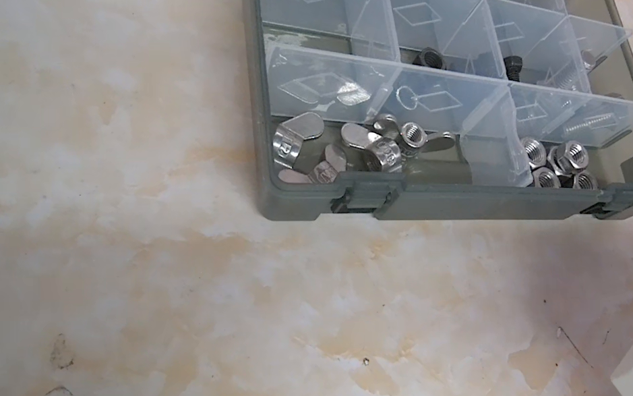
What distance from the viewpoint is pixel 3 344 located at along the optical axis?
203 millimetres

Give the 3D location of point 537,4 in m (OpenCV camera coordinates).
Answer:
(0.169, -0.135, 0.342)

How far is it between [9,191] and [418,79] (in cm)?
21.1

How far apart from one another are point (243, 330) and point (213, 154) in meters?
0.093

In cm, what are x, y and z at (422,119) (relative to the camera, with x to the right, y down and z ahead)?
(7.0, -4.6, 29.3)

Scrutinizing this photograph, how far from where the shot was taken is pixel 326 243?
0.859 feet

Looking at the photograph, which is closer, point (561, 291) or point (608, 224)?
point (561, 291)

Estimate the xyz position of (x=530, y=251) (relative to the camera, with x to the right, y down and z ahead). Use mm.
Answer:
(153, 36, 301)

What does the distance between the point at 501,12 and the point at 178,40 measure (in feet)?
0.687

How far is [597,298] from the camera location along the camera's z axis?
30.2 centimetres

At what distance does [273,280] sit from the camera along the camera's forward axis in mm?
245

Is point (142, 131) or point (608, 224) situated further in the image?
point (608, 224)

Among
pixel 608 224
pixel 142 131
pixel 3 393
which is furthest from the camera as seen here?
pixel 608 224

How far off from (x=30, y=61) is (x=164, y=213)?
3.86 inches

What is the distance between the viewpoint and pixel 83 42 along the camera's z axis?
0.887ft

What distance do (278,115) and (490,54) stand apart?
13.8cm

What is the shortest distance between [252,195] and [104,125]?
0.081 meters

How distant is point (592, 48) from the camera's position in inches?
13.79

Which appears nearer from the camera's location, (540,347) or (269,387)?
(269,387)

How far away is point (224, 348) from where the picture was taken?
0.737 feet

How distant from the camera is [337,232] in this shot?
0.875ft

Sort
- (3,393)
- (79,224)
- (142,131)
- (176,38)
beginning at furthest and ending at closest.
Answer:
(176,38) > (142,131) > (79,224) > (3,393)

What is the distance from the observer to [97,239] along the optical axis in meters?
0.231
